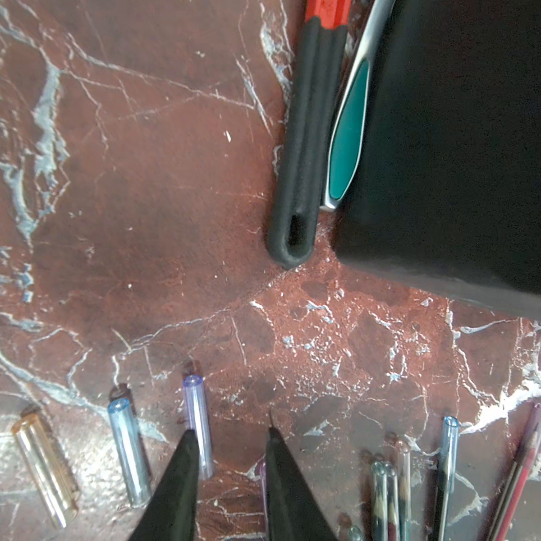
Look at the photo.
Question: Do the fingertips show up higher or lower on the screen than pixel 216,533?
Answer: higher

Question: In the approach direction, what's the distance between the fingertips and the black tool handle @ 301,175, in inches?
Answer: 3.4 inches

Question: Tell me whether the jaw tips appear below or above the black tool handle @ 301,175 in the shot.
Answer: below

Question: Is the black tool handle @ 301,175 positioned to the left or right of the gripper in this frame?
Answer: right

